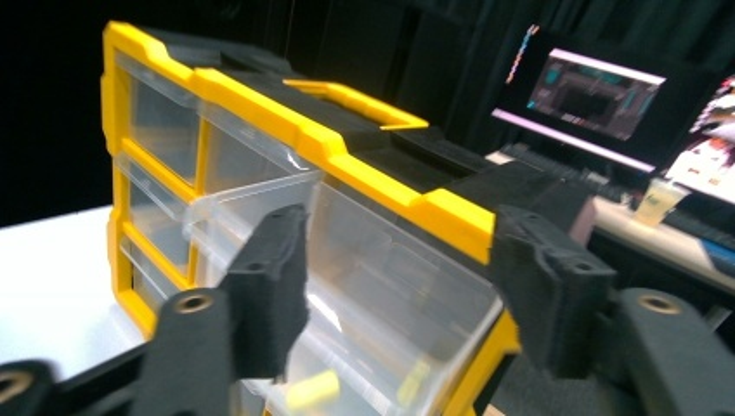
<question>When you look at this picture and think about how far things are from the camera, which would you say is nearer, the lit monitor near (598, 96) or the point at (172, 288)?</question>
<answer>The point at (172, 288).</answer>
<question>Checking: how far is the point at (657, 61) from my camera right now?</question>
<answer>Around 1.28 m.</answer>
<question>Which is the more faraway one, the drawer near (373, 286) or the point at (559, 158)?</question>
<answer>The point at (559, 158).</answer>
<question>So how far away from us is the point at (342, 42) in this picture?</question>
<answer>Around 1.33 m.</answer>
